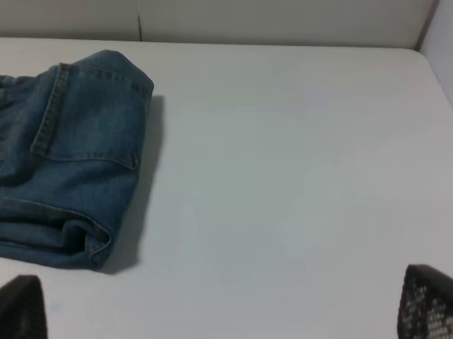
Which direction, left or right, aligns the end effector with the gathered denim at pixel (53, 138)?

left

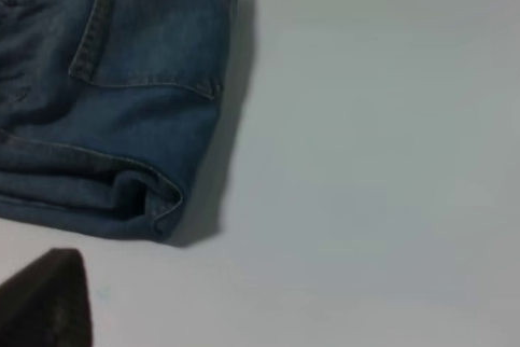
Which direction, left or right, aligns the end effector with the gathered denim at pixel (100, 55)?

left

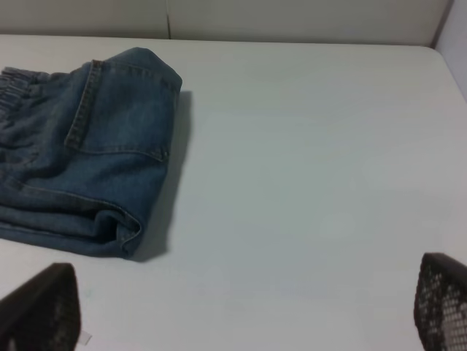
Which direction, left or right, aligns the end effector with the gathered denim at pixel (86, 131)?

left

